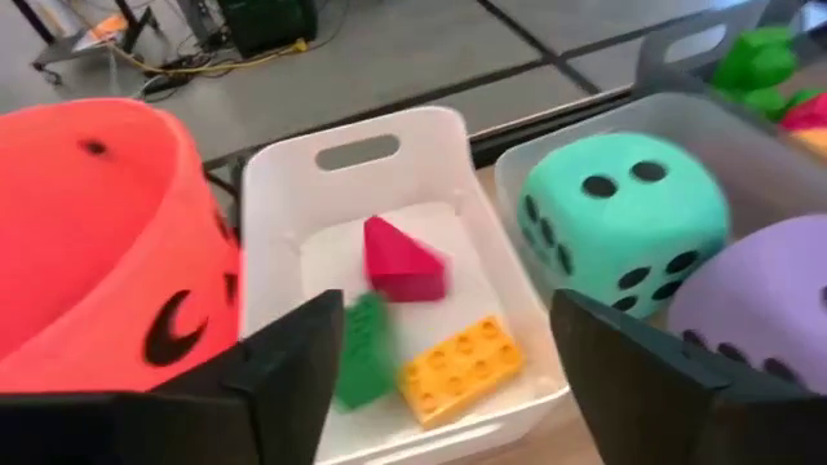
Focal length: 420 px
the bright green brick at x=366, y=382 lateral displacement: 36 mm to the left.
the purple die from fingertips, gripper axes: 123 mm to the right / 29 mm down / 50 mm forward.
Tool tip up/down in camera frame to the bright green brick at x=366, y=382: Down.
the bright green brick at x=366, y=382 camera range: 217 mm.
